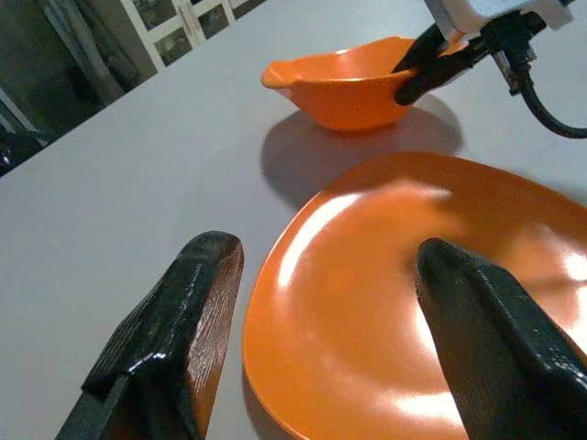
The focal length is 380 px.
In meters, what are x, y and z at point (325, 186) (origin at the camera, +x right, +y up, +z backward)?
(0.022, 0.026, -0.297)

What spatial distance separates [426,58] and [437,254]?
9.53 inches

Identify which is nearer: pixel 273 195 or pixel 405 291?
pixel 405 291

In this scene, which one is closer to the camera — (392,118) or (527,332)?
(527,332)

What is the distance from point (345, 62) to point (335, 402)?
34.7 centimetres

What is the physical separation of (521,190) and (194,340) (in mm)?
253

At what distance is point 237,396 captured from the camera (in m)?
0.201

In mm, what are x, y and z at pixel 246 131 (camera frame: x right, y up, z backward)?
(-56, 97, -414)

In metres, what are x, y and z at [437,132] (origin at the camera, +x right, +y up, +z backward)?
(0.122, 0.075, -0.326)

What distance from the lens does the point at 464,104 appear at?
34.3 cm

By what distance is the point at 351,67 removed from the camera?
409 mm

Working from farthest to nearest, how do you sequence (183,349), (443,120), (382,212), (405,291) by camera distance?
(443,120), (382,212), (405,291), (183,349)

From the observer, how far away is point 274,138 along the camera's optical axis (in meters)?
0.388

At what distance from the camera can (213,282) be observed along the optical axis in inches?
2.95

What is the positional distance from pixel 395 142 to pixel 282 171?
10.4 centimetres

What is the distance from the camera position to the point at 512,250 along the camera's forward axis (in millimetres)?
230

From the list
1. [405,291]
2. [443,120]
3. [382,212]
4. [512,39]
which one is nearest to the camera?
[512,39]

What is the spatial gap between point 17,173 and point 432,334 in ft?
1.950

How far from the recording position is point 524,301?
0.067m

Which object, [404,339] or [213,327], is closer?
[213,327]

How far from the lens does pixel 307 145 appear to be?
0.365m

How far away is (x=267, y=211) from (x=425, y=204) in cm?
12.1

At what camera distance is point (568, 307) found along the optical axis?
199 millimetres
